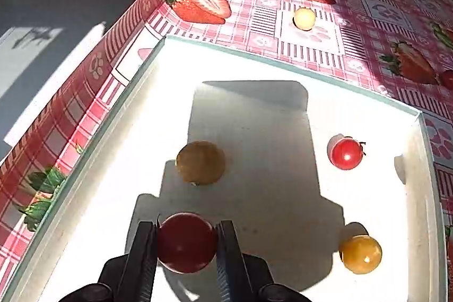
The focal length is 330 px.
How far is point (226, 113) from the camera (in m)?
0.23
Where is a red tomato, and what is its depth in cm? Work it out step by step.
Position in the image: (187, 242)
Edge pixels: (187, 212), (187, 272)
Span in pixels = 272 - 212 = 60 px
Real span ~ 2.1 cm
Distance = focal length * real span / span in pixels = 330 * 2.1 / 60 = 11.6 cm
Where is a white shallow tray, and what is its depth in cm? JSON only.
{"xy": [272, 117], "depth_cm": 23.0}
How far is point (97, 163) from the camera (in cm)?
18.0
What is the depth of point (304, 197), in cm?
19.0
